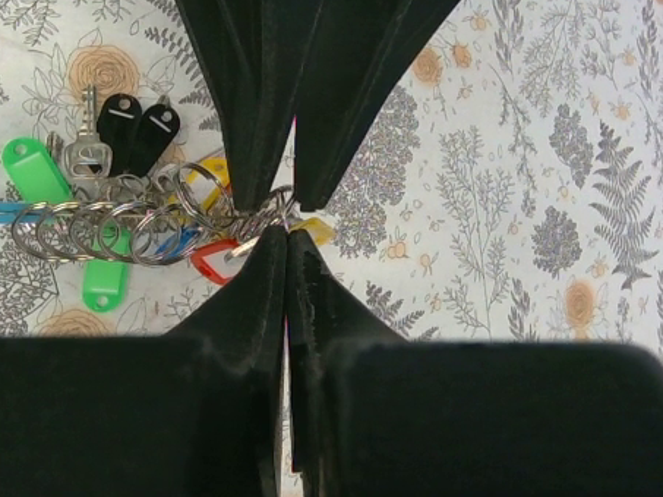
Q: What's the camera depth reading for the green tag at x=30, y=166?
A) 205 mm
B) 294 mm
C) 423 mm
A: B
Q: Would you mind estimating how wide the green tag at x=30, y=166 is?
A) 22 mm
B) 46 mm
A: A
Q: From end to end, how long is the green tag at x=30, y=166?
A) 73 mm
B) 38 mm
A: B
